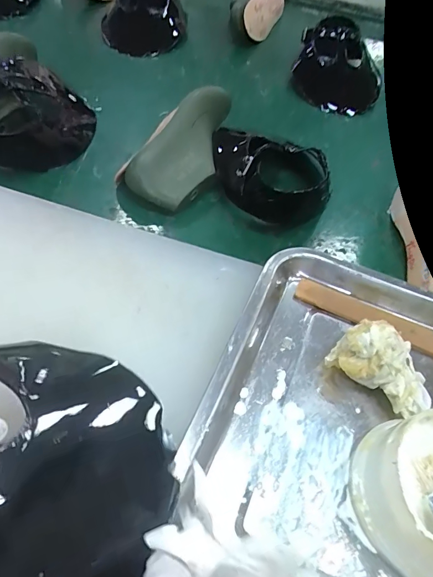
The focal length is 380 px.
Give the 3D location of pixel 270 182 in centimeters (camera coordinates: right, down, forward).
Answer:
(6.1, -12.0, 43.6)

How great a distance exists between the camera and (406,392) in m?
0.28

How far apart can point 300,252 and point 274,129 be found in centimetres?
30.2

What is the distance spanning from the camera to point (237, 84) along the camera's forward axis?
633 mm

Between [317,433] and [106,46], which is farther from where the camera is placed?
[106,46]

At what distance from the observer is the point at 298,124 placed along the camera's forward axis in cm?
59.2

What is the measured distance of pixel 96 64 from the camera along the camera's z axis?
669 mm

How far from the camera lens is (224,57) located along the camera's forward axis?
0.69 metres

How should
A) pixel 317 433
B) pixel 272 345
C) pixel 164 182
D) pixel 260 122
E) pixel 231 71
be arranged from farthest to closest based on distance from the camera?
pixel 231 71 → pixel 260 122 → pixel 164 182 → pixel 272 345 → pixel 317 433

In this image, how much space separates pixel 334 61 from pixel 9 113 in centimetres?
50.4

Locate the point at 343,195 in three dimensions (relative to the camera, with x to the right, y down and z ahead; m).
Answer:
(0.162, -0.119, 0.491)

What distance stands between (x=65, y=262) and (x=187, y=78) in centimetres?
43.5

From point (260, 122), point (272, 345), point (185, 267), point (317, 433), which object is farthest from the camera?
point (260, 122)

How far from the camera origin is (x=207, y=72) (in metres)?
0.64

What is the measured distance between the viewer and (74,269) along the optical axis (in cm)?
35.6

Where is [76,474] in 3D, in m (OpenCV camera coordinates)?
(-0.091, 0.120, 0.250)

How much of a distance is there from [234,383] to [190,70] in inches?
22.18

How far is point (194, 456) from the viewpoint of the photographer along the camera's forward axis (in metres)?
0.25

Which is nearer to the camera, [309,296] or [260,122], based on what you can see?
[309,296]

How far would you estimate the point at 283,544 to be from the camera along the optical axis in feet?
0.78

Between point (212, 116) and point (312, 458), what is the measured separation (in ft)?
1.40

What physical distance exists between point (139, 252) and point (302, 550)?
0.27m

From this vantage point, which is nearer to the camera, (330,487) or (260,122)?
(330,487)
